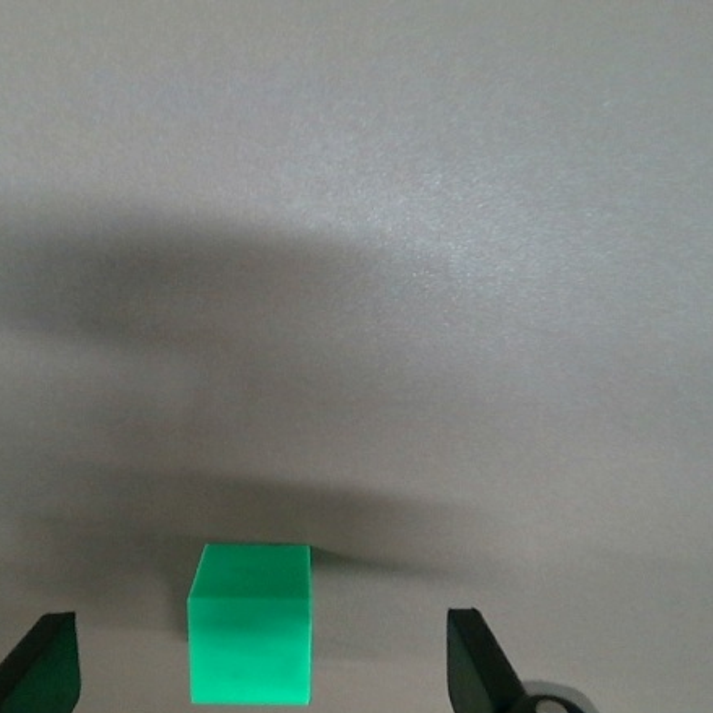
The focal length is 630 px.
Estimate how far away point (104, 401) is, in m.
0.20
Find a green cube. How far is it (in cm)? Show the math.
Location: (252, 588)
Edges: (249, 544), (249, 704)
Apparent span = 704 - 544 = 160 px
Actual span ≈ 4.7 cm
Depth = focal length × actual span / apparent span = 630 × 4.7 / 160 = 18.5 cm
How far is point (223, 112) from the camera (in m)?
0.18
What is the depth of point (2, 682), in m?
0.12
